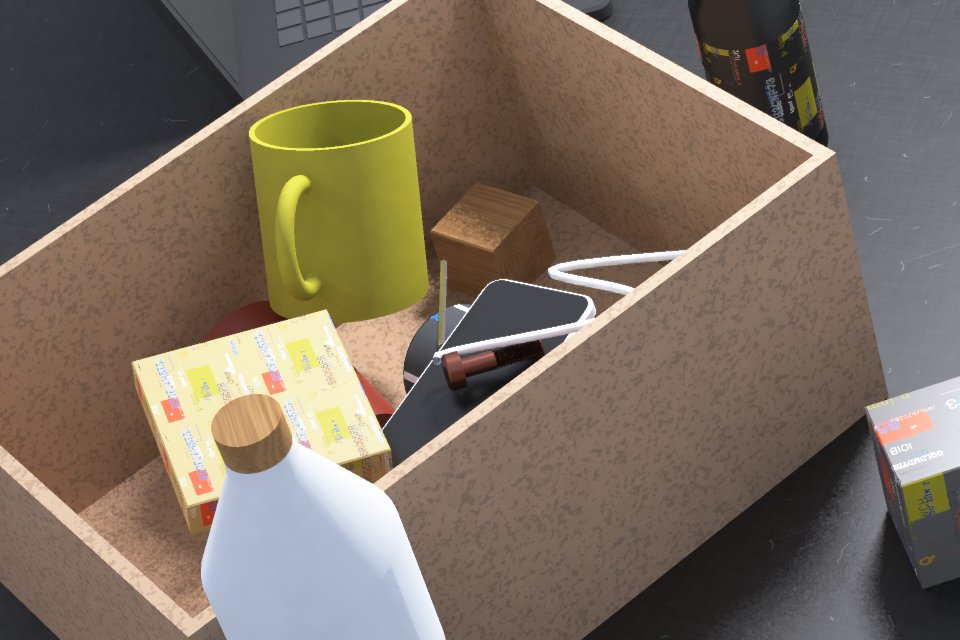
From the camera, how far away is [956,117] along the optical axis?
172.9cm

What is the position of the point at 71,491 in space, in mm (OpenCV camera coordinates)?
(-225, 94, 1651)

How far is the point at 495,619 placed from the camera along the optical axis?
1.46m

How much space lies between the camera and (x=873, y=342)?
155.1 cm

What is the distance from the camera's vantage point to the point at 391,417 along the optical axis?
1.51m

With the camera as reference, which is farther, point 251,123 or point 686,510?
point 251,123

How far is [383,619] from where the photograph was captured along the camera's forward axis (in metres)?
1.25

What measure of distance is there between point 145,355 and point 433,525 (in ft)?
0.98

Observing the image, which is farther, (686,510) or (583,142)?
(583,142)

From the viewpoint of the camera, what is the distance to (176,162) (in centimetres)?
159.8

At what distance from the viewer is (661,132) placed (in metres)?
1.59

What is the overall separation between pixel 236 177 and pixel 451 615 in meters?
0.31

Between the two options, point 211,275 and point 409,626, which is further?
point 211,275

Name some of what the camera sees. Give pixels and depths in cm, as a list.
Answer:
- mug (340, 209): 156.6 cm

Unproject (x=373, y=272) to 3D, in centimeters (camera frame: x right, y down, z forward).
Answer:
(-5.6, -2.5, 158.3)

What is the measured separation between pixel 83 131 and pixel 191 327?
1.042 ft

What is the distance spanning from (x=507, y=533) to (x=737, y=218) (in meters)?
0.19

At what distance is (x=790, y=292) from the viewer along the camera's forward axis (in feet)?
4.89
